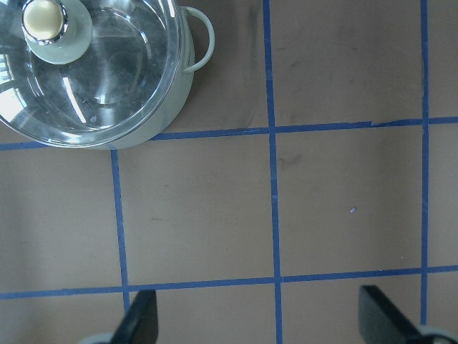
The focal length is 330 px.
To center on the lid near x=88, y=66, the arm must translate left.
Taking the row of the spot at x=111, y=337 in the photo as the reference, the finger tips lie above it.
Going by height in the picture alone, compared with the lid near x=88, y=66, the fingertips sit lower.
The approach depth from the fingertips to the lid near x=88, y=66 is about 30 cm.
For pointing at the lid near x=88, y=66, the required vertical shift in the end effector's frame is up.
